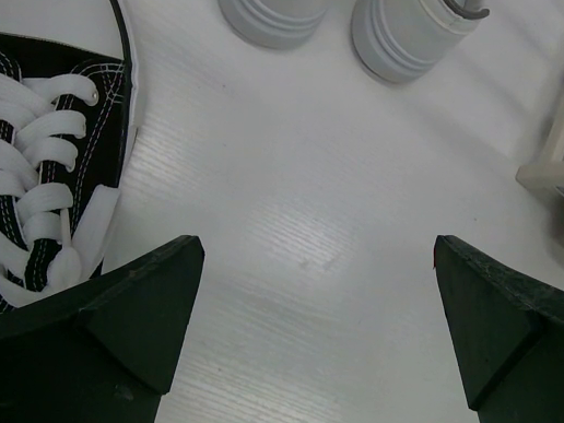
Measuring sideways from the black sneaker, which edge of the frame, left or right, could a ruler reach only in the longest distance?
right

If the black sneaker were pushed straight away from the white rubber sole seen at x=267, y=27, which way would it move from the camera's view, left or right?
left

